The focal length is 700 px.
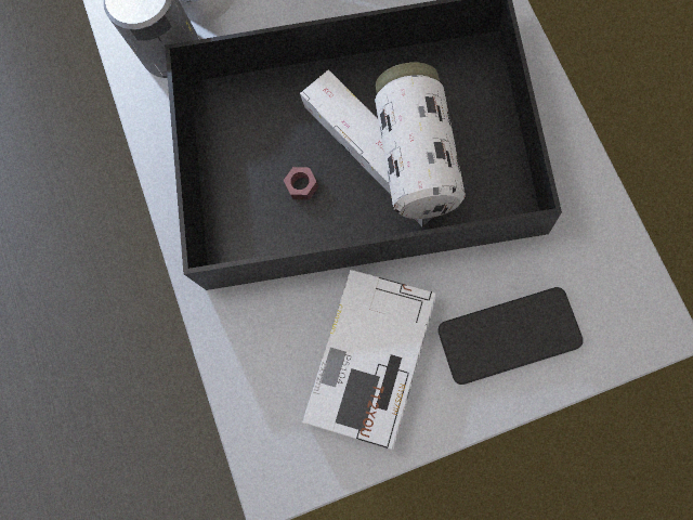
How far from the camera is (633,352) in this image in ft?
2.326

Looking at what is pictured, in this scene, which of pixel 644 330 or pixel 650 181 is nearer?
pixel 644 330

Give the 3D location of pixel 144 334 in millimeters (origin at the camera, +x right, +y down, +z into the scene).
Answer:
(-377, 139, 1333)

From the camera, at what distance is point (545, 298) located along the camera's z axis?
725 mm

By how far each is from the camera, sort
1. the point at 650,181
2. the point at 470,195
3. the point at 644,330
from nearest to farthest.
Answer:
the point at 644,330 < the point at 470,195 < the point at 650,181

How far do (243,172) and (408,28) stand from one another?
0.250 meters

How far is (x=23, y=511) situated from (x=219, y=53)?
53.0cm

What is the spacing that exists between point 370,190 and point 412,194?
0.120 metres

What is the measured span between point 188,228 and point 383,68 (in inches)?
11.61

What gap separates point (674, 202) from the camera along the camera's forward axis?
1.632 meters

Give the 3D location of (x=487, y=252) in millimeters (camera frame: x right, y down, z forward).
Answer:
(154, -8, 752)

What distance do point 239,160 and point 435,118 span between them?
9.58 inches

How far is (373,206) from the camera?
30.58 inches

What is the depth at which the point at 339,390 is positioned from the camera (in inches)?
27.66

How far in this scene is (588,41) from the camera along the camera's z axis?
69.38 inches

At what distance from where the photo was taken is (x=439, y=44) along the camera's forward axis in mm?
819

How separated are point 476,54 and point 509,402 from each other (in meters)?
0.401

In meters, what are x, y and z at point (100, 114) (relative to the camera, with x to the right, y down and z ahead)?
(-0.558, -0.331, 1.622)

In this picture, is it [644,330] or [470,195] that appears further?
[470,195]

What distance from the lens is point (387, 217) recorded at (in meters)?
0.772

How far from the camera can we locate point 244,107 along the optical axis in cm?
82.4

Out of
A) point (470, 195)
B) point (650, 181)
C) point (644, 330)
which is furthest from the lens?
point (650, 181)
